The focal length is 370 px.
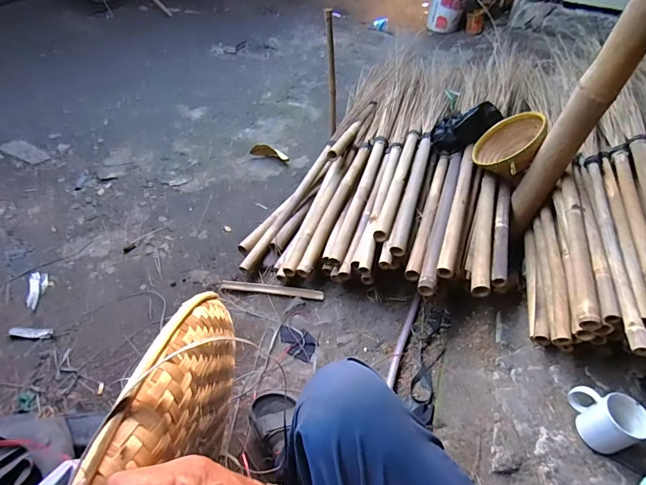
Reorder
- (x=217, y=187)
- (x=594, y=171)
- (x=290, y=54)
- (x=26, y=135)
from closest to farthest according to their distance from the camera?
(x=594, y=171) → (x=217, y=187) → (x=26, y=135) → (x=290, y=54)

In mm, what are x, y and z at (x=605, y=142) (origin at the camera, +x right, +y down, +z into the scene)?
(789, -280, 1044)

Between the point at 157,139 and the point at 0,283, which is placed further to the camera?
the point at 157,139

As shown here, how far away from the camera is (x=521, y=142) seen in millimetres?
1090

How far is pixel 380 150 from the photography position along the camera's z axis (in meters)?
1.273

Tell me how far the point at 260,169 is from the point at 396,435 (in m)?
1.277

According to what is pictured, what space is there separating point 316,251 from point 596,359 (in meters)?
0.692

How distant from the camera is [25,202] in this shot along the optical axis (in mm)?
1296

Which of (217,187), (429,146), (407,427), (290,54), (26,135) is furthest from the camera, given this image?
(290,54)

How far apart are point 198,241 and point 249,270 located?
240mm

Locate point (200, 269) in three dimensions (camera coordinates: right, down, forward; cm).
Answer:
(-37.5, 8.4, 114.1)

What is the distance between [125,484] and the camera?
0.237 meters

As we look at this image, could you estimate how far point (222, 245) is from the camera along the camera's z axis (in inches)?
47.65

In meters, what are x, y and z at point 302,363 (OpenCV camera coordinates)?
(-0.051, 0.297, 0.918)

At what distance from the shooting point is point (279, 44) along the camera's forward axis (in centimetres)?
235.6

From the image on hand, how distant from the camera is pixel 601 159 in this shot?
100.0 centimetres

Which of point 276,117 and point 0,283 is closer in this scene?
point 0,283

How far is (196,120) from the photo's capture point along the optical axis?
1.733 m

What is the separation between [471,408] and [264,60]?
2142 millimetres

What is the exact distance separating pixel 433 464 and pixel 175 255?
1015mm

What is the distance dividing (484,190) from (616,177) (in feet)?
1.013

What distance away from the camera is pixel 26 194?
132.6 centimetres
